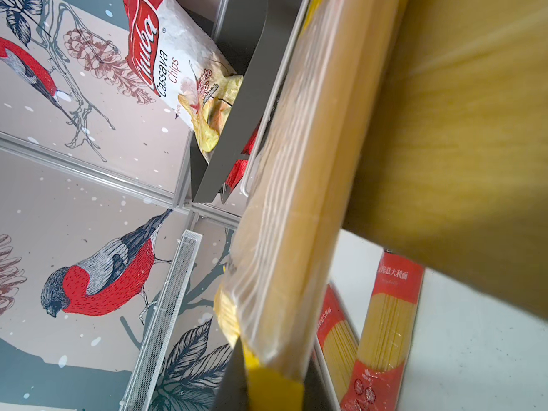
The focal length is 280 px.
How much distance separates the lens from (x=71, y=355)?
73.8 cm

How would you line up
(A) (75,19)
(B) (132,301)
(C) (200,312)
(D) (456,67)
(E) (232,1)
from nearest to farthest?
(D) (456,67) < (E) (232,1) < (A) (75,19) < (B) (132,301) < (C) (200,312)

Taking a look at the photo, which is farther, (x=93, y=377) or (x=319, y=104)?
(x=93, y=377)

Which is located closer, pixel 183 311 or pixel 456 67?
pixel 456 67

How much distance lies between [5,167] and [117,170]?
0.292 metres

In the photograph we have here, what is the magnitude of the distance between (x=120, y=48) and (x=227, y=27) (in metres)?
0.258

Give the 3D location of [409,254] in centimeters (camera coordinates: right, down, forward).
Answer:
(3.0, 1.0, 6.3)

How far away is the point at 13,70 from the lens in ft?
1.858

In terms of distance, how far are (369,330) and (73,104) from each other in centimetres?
75.3

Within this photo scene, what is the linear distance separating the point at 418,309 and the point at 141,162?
0.739 m

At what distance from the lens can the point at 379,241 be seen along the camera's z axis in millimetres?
70

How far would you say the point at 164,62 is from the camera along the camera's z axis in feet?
1.170

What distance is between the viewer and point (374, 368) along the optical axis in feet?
1.487

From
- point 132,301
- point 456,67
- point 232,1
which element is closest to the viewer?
point 456,67

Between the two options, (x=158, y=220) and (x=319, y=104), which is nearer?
(x=319, y=104)

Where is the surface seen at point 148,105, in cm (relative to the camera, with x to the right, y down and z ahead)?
(-26.6, -19.9, 58.3)

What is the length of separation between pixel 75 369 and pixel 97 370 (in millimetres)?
51

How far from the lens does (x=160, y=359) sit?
752mm

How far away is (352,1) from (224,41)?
334 mm

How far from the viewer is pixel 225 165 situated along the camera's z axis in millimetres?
394

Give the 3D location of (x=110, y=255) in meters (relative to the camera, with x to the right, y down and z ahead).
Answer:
(-0.482, 0.134, 0.831)

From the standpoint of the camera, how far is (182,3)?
1.237 ft

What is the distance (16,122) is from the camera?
72.5 cm
